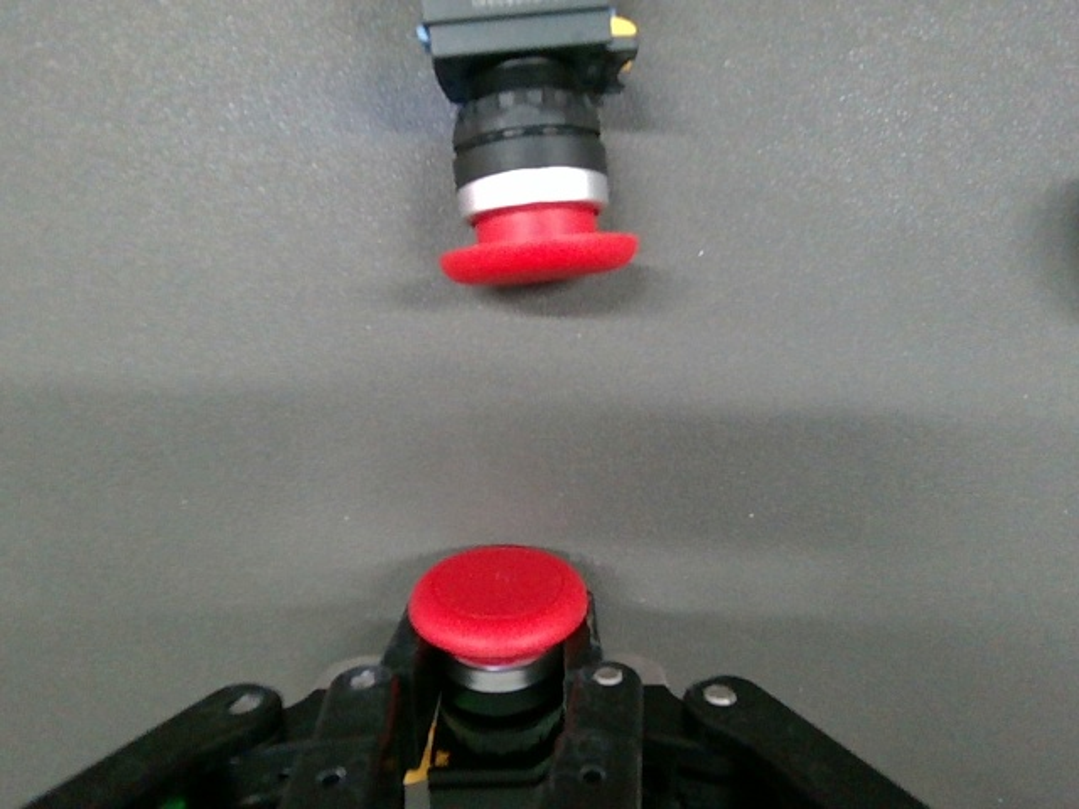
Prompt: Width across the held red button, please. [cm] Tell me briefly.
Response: The width of the held red button is 3.9 cm.

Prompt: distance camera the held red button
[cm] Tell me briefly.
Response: The held red button has a depth from the camera of 13.7 cm.

